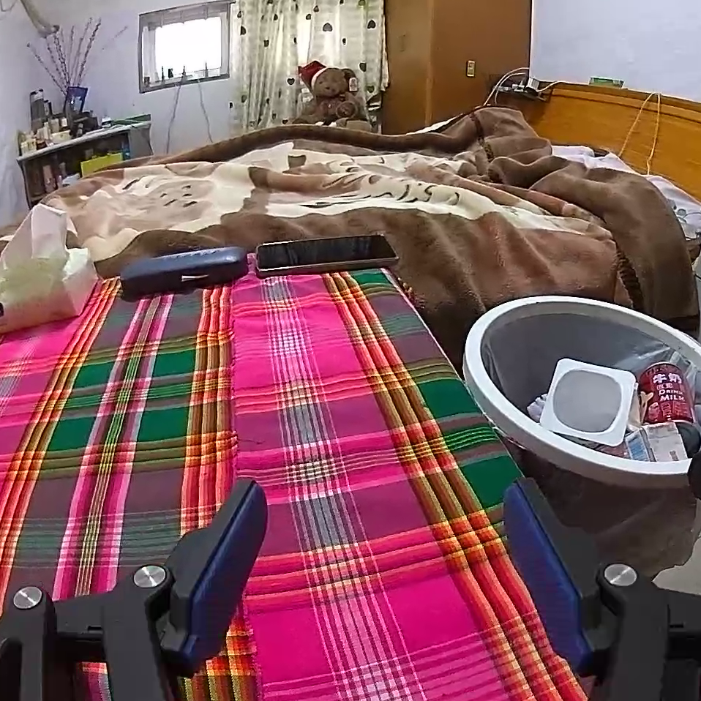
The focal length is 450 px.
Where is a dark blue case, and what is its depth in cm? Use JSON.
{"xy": [182, 273], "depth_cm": 43.3}
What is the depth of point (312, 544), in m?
0.205
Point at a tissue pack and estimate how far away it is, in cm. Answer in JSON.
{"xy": [36, 280], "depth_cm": 36.7}
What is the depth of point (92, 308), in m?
0.412
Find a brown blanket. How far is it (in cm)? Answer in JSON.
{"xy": [394, 207], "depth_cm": 75.9}
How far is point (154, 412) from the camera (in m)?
0.281
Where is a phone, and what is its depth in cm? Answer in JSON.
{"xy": [325, 255], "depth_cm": 49.3}
